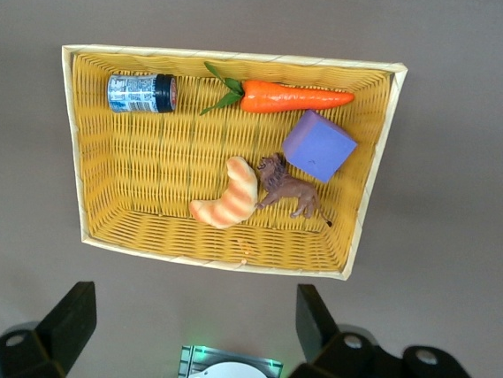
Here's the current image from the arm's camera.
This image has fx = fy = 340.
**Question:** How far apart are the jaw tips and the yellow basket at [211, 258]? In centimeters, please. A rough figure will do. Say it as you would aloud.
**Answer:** Thirty-four centimetres.

